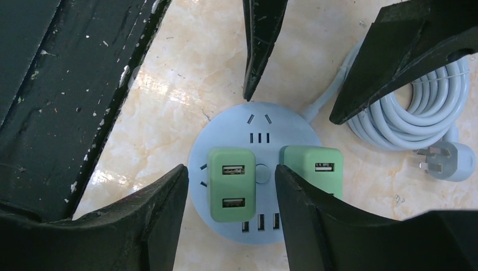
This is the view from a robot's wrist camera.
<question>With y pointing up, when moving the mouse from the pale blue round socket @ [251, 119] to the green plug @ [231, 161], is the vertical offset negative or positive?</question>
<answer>negative</answer>
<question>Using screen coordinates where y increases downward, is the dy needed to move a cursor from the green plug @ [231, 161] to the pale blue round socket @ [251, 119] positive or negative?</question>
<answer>negative</answer>
